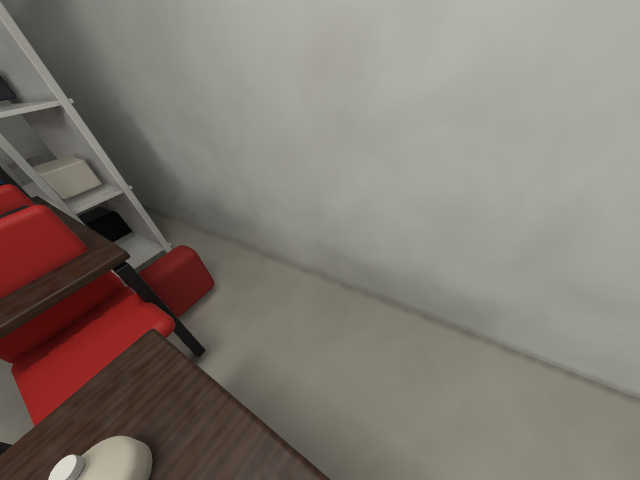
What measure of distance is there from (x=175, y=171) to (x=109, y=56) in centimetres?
77.8

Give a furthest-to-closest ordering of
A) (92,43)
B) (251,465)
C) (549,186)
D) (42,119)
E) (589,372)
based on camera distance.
(42,119) → (92,43) → (589,372) → (549,186) → (251,465)

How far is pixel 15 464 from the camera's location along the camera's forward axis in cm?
46.9

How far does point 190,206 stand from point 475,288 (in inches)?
91.31

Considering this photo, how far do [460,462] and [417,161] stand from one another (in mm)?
1153

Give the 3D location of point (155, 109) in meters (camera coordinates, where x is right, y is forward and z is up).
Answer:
(-1.111, 1.630, 0.881)

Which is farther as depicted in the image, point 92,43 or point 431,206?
point 92,43

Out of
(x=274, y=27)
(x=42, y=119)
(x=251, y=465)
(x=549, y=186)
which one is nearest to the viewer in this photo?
(x=251, y=465)

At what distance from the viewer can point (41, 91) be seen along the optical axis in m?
1.471

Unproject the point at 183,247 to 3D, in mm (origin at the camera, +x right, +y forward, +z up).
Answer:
(-893, 1579, -49)

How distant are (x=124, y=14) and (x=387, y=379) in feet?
7.537

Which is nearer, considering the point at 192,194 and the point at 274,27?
the point at 274,27

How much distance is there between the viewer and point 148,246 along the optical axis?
2.179 metres

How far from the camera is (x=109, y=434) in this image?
48.8cm

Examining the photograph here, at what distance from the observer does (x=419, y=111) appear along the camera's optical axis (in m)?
0.806

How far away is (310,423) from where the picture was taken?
1.072m

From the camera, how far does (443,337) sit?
4.227 feet

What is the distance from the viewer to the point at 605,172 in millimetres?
656

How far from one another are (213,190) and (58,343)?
122.7cm

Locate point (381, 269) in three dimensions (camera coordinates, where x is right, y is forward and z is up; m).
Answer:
(0.349, 1.368, -0.167)

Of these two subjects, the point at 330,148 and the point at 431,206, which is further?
the point at 330,148

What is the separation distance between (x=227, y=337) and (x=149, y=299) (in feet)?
1.800

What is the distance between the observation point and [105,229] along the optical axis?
2.235 meters
